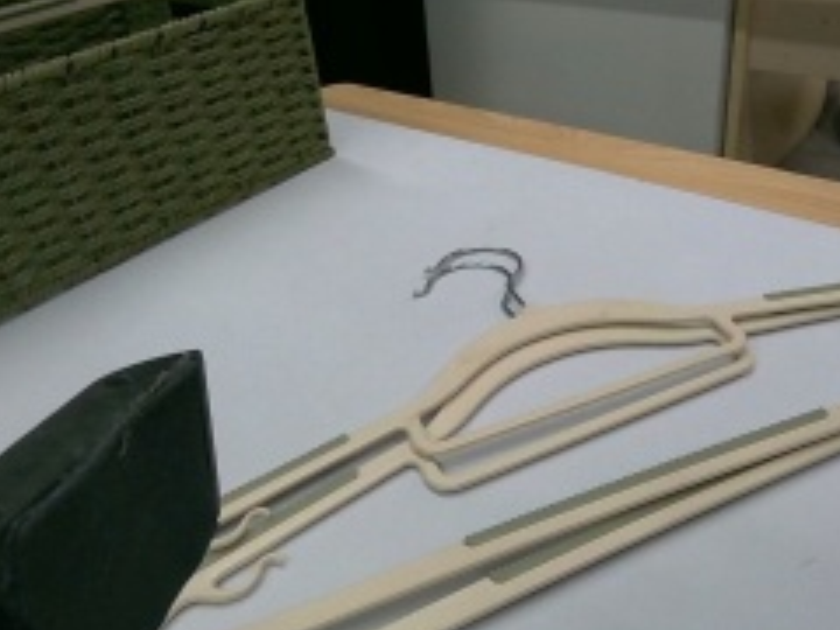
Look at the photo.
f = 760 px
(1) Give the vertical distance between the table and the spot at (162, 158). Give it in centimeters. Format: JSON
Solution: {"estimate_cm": 4.8}
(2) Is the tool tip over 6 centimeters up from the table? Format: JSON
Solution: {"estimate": true}
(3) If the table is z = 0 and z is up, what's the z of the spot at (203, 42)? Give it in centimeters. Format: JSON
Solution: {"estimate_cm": 10.3}
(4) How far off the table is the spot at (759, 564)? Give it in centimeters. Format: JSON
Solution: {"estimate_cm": 0.0}
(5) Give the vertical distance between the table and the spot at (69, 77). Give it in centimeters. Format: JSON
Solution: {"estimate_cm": 10.9}
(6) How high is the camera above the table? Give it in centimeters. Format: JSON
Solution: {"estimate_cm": 22.2}
